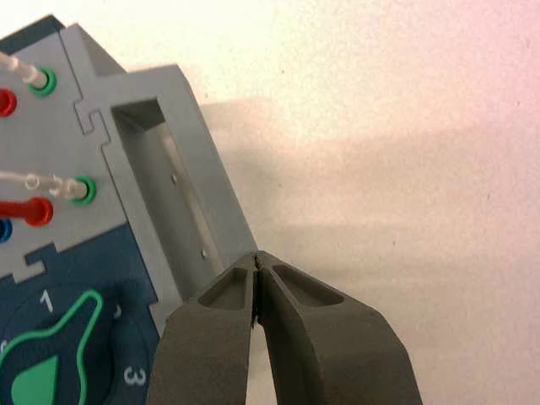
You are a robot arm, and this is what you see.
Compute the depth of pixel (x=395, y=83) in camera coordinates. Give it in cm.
Approximately 23.6 centimeters.
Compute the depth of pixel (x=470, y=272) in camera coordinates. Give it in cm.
Approximately 22.7 centimeters.
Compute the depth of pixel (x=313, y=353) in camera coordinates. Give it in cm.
Approximately 7.3 centimeters.
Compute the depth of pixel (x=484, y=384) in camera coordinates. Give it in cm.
Approximately 22.3 centimeters.
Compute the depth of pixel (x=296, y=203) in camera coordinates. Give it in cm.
Approximately 23.2 centimeters.
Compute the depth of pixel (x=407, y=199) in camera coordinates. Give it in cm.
Approximately 23.1 centimeters.
